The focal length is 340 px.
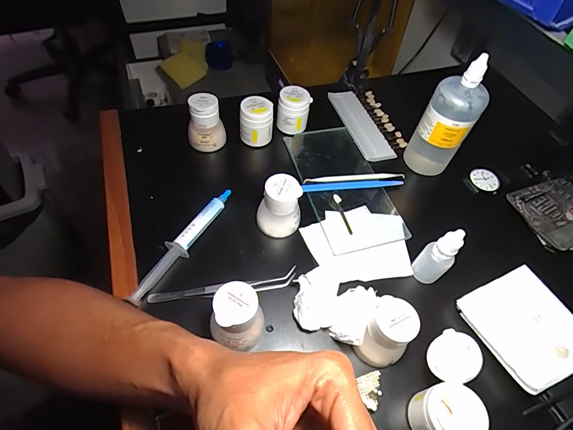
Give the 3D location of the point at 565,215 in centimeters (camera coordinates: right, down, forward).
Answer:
(32.8, 0.0, 40.0)

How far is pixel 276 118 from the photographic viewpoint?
47.8 centimetres

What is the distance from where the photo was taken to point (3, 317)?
0.274 meters

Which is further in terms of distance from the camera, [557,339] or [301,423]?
[557,339]

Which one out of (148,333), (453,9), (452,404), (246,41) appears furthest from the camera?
(246,41)

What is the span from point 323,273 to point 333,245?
0.049 m

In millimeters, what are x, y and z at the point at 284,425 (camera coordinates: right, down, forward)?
(-1, 106, 171)

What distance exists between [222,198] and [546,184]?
0.409m

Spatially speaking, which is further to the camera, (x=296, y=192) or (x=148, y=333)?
(x=296, y=192)

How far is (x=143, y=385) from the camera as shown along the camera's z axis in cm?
22.5

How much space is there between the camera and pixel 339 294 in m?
0.345

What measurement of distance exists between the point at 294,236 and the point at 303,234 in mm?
11

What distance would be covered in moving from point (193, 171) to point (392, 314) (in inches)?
13.01

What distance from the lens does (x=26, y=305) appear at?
27.0 cm

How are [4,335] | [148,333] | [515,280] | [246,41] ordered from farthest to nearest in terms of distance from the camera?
[246,41] > [515,280] > [4,335] > [148,333]

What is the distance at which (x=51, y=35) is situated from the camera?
1.513 metres

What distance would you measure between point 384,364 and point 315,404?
15.3 centimetres

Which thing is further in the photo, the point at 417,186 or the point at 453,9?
the point at 453,9

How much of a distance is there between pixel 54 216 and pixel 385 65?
1020 millimetres

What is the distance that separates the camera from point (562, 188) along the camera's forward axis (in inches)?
16.47

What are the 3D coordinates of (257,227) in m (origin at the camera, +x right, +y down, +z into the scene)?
(-0.033, 0.015, 0.392)

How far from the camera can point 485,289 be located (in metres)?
0.351

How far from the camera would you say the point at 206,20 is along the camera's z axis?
3.350 ft
